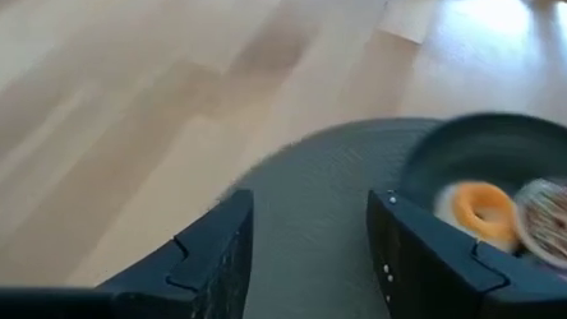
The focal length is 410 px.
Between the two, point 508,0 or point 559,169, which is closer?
point 559,169

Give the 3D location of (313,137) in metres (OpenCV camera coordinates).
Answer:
(0.022, -0.017, 0.309)

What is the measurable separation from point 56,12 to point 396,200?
0.380 meters

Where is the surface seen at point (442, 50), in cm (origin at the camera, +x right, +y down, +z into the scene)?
(14.8, -10.2, 38.3)

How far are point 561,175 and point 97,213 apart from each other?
0.317 m

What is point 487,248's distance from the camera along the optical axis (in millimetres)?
75

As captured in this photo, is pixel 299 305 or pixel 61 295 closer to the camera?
pixel 61 295

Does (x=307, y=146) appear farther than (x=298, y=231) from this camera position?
Yes

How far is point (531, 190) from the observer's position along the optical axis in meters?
0.248

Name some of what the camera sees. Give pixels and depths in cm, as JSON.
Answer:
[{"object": "orange donut", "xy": [484, 211], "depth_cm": 25.8}]

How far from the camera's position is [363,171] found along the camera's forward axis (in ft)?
0.970

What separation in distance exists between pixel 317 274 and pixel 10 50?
0.997ft

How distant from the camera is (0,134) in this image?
0.285 m

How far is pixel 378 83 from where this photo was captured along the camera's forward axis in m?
0.350

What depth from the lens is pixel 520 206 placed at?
244mm

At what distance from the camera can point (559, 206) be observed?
24.2cm

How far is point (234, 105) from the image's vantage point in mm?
322

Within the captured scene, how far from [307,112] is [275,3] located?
14.3 cm
